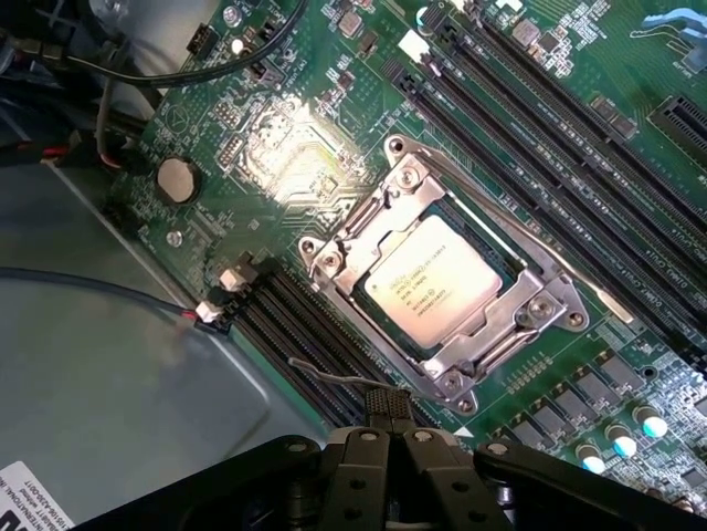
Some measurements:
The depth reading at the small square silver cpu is 16.6 cm.
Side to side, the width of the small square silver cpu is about 4.1 cm.
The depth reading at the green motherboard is 18.3 cm.
